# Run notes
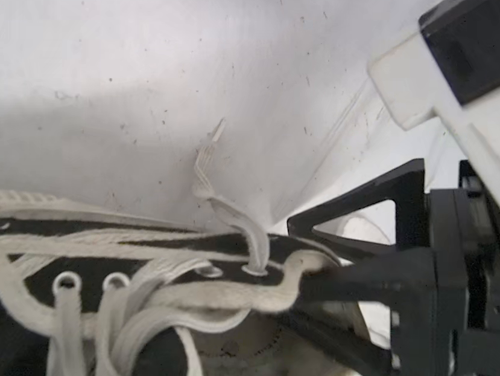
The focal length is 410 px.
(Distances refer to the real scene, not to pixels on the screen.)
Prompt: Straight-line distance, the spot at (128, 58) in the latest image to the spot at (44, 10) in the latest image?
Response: approx. 42 millimeters

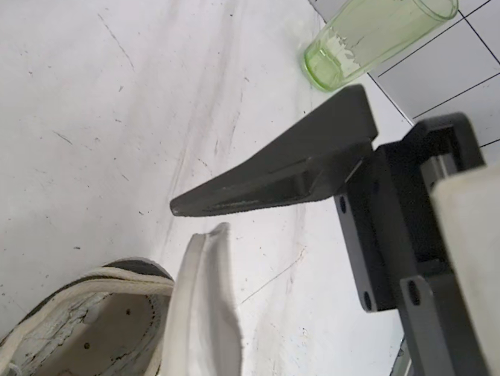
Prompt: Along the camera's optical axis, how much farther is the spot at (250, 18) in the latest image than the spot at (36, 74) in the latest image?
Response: approx. 175 millimeters

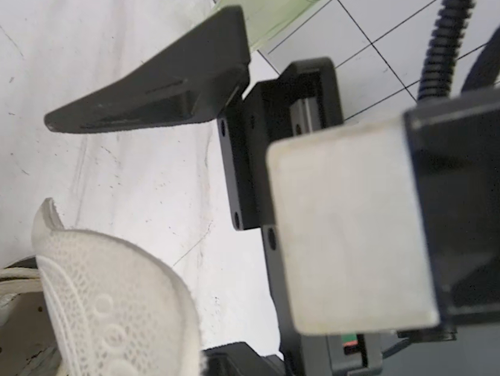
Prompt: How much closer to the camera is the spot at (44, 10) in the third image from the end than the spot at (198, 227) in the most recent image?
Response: 263 millimeters

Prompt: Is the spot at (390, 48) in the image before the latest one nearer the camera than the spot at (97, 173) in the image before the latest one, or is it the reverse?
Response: the spot at (97, 173) in the image before the latest one

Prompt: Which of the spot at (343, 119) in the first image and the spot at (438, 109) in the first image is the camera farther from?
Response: the spot at (343, 119) in the first image

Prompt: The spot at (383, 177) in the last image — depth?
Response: approx. 68 millimeters

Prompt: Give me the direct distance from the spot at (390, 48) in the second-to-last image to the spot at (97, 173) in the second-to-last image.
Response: approx. 312 millimeters

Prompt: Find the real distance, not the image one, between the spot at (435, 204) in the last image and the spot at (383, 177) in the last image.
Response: approx. 8 millimeters

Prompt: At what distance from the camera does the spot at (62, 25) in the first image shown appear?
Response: approx. 157 millimeters

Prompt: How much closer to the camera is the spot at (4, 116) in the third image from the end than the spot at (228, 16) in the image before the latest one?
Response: 321 millimeters

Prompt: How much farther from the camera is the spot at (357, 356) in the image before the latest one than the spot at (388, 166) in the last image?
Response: 354 millimeters

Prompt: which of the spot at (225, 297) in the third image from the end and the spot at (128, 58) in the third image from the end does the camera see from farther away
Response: the spot at (128, 58) in the third image from the end

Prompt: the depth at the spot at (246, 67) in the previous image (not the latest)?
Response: approx. 453 millimeters

